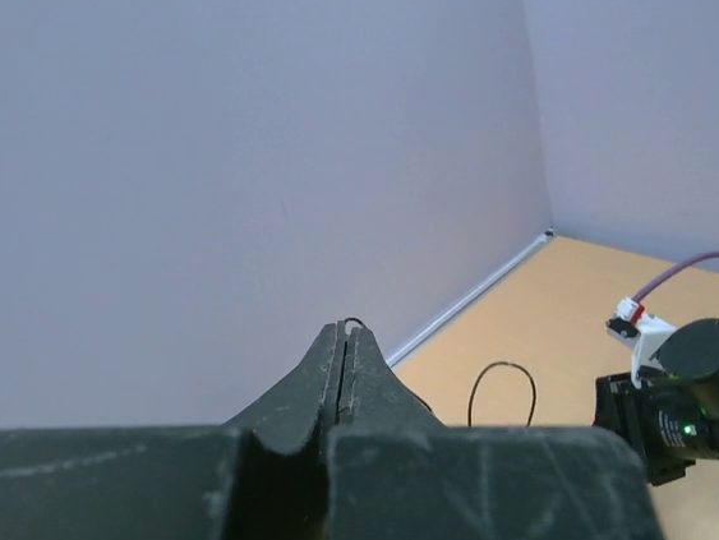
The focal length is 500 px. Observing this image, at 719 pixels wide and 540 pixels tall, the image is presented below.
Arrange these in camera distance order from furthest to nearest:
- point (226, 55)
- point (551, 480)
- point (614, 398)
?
point (226, 55) > point (614, 398) > point (551, 480)

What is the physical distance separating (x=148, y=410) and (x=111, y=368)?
80 mm

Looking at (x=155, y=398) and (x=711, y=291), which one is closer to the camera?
(x=155, y=398)

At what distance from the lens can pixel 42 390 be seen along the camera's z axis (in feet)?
1.839

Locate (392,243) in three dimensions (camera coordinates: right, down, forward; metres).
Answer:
(0.053, -0.043, 0.801)

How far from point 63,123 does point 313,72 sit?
0.297 metres

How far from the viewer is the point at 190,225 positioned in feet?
2.000

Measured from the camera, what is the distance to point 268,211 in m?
0.663

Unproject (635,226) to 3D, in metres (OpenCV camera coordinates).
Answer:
(0.492, -0.077, 0.878)

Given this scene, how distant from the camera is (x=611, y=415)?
1.462ft

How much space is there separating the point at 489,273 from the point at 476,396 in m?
0.305

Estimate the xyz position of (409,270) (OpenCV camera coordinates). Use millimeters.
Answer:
(84, 0, 839)

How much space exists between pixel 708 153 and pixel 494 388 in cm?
46.9

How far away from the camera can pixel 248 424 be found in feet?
0.253

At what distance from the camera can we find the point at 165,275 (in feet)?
1.991

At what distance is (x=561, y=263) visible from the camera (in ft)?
3.055

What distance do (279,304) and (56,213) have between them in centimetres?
29.5

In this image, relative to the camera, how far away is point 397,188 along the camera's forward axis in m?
0.778

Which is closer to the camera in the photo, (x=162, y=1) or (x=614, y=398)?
(x=614, y=398)

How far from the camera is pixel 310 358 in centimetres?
11.5

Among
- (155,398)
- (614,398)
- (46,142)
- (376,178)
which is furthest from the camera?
(376,178)

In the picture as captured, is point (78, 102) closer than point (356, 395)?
No

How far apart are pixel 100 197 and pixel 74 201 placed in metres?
0.025
